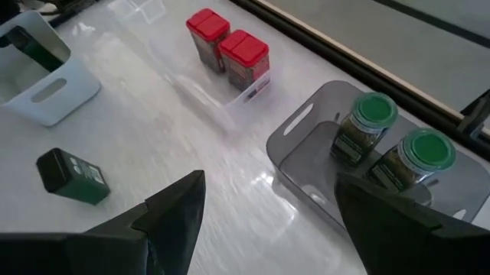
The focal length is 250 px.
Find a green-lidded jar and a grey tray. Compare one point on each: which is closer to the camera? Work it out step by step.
Green-lidded jar: pixel (370, 119), depth ≈ 24.8 cm
Grey tray: pixel (455, 191), depth ≈ 30.9 cm
Depths: 24.8 < 30.9
Answer: green-lidded jar
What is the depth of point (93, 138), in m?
0.42
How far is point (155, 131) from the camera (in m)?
0.41
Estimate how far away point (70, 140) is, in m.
0.43
